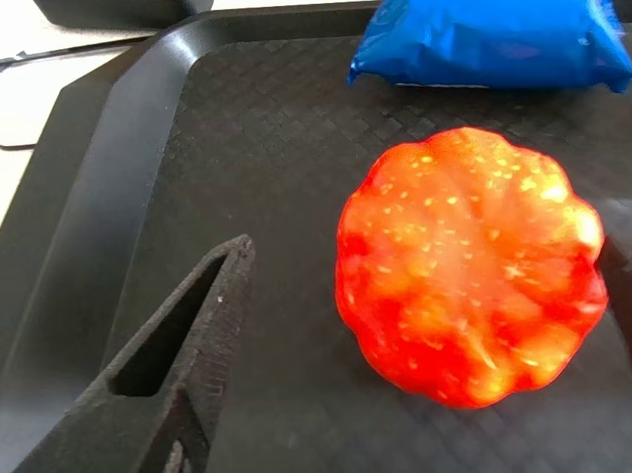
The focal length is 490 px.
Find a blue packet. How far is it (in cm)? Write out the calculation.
Location: (488, 38)
Edge pixels: (364, 34), (621, 41)
Apparent size = sqrt((621 - 364)**2 + (41 - 34)**2) = 257 px
True size ~ 11.1 cm
Distance = focal length * true size / apparent size = 490 * 11.1 / 257 = 21.2 cm
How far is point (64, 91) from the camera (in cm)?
21.9
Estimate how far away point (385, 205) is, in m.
0.13
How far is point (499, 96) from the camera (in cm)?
23.4
